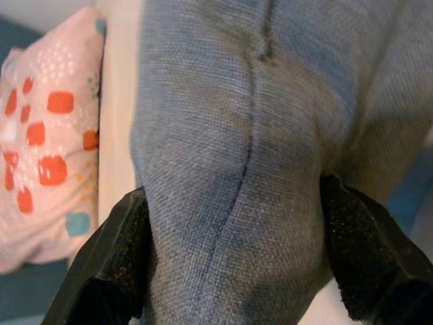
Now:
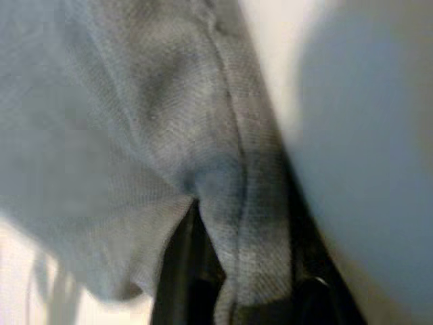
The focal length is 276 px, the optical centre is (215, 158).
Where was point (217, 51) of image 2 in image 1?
moved
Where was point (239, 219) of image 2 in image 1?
moved
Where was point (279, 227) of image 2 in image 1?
moved
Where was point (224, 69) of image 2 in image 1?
moved
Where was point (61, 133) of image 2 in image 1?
out of view
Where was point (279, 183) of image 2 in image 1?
moved
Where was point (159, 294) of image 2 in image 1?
on the gripper
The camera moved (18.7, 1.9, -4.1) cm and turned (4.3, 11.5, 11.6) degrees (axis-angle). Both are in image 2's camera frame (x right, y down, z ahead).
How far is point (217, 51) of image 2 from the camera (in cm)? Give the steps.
Match in image 1: it moved, so can't triangulate
Estimated depth ≈ 6.5 cm
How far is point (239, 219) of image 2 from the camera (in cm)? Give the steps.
Match in image 1: it moved, so can't triangulate
Estimated depth ≈ 6.2 cm
